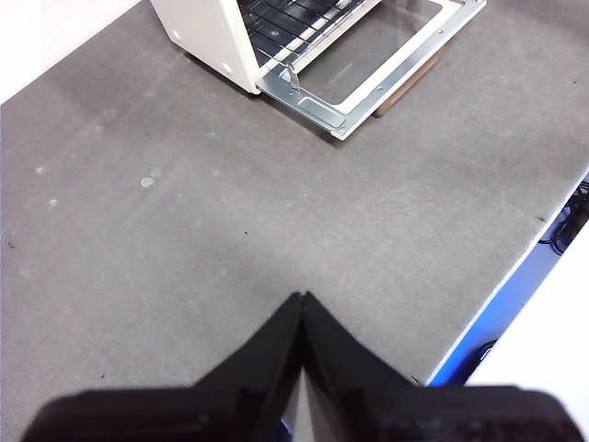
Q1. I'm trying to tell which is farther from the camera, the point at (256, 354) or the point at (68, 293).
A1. The point at (68, 293).

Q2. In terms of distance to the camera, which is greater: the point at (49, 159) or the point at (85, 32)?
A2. The point at (85, 32).

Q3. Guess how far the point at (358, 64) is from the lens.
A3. 606mm.

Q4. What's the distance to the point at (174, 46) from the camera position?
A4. 697mm.

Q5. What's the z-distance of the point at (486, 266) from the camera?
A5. 437mm.

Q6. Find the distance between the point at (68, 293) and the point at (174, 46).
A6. 427mm.

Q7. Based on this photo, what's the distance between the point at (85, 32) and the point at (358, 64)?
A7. 501mm.

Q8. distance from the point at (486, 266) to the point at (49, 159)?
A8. 613mm.

